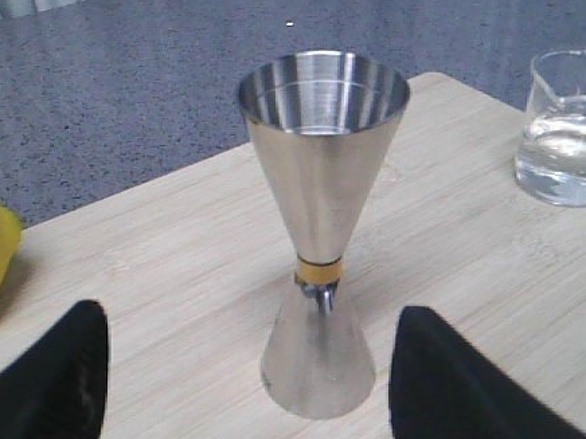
What's the distance to the spot at pixel 137,414 from the camera position in inches?
9.1 inches
Measure the spot at pixel 184,23 to the jigger located at 321,227, straight line. (Unit: inches)
16.0 inches
Please verify whether the lens is less than 6 inches from the jigger located at 321,227. True or false?
false
Which is farther from the spot the photo was taken from, the spot at pixel 202,159 or the spot at pixel 184,23?
the spot at pixel 184,23
Which one's nearer, the spot at pixel 62,211 or the spot at pixel 198,420?
the spot at pixel 198,420
Let me check the distance from the spot at pixel 582,65 to the spot at pixel 229,113. (Unit: inches)
8.3 inches
Estimate the distance between the camera and the spot at pixel 229,113. (Unit: inches)
16.9 inches
Not the pixel distance, the real one: how far is the spot at pixel 198,420 from the spot at pixel 62,211 in inches?
6.6 inches
